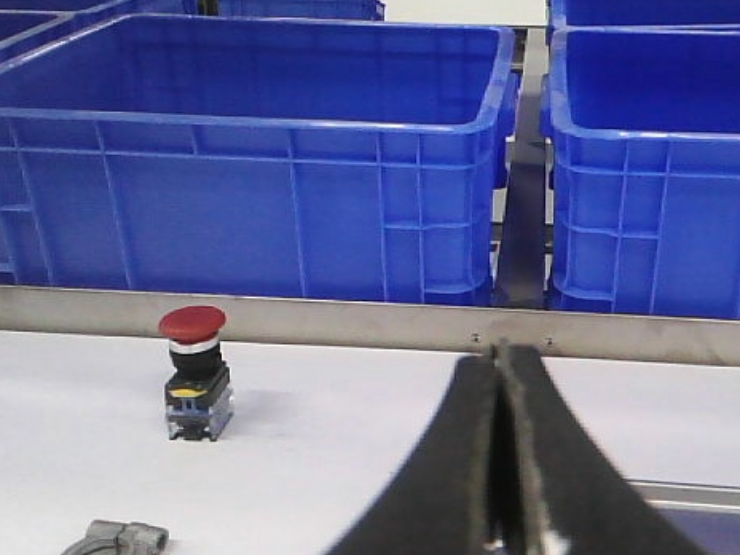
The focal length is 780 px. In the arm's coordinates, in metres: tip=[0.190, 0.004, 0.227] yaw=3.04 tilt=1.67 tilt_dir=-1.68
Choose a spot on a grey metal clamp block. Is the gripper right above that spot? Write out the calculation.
Grey metal clamp block: pixel (136, 541)
Spot straight below the gripper: below the image
Gap right in the image ≈ -0.181 m
Gap up in the image ≈ 0.229 m
Image right, in the arm's axes = (cos(yaw), sin(yaw)) = (cos(3.04), sin(3.04)) = (-0.995, 0.101)
Image up, in the arm's axes = (-sin(yaw), cos(yaw)) = (-0.101, -0.995)
Move = gap right × image right + gap up × image up = -0.181 × (-0.995, 0.101) + 0.229 × (-0.101, -0.995) = (0.157, -0.246) m
New position = tip + move = (0.190, 0.004) + (0.157, -0.246) = (0.347, -0.242) m
Distance to move = √(0.157² + (-0.246)²) = 0.292 m
Lined up (within 0.02 m)? 0.292 ≥ 0.02, so no
